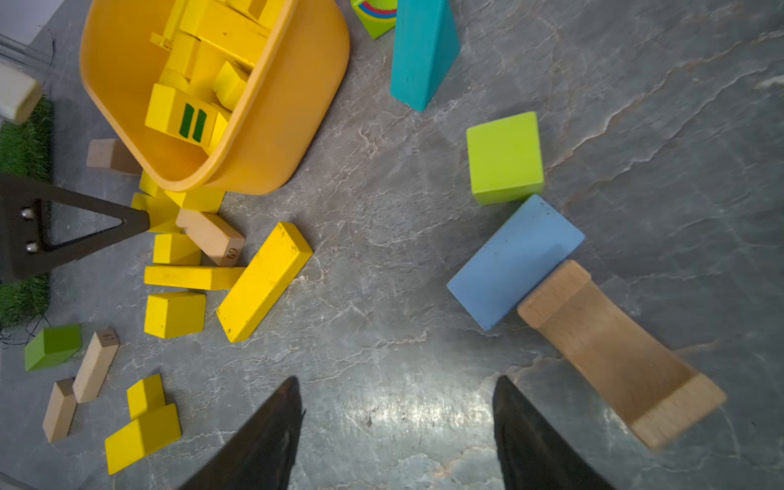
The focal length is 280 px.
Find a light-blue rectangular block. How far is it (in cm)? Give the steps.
Position in the image: (537, 239)
Edge pixels: (466, 309), (560, 215)
Apparent size = √((560 − 466)² + (309 − 215)²) = 133 px
Physical size ≈ 5.9 cm
Depth = focal length × physical size / apparent size = 280 × 5.9 / 133 = 12.4 cm
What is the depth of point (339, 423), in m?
0.178
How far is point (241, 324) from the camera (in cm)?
20.3
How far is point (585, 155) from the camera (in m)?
0.134
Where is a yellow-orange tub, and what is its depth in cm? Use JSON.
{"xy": [298, 74], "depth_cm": 16.0}
